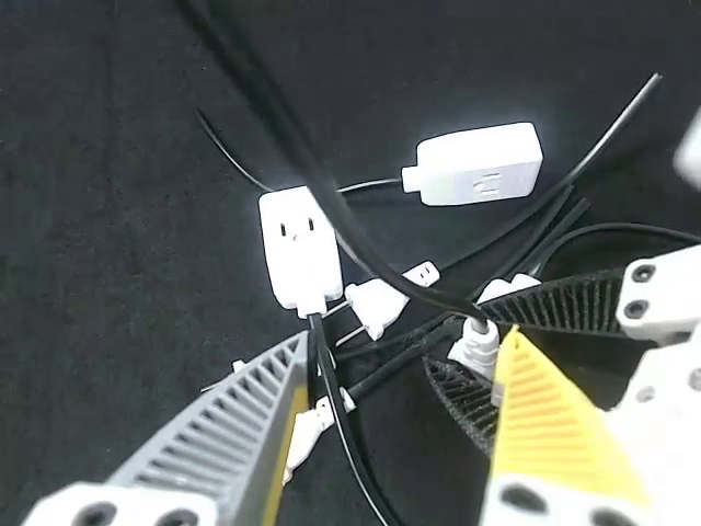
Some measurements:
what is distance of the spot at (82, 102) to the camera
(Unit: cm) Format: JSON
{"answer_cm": 24.3}

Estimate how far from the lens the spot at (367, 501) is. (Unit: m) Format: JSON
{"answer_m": 0.175}

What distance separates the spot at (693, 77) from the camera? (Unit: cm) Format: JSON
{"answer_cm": 22.1}

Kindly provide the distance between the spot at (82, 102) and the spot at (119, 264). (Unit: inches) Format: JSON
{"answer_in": 3.5}

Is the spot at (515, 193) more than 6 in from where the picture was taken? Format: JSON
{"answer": true}

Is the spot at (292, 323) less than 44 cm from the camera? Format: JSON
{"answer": true}

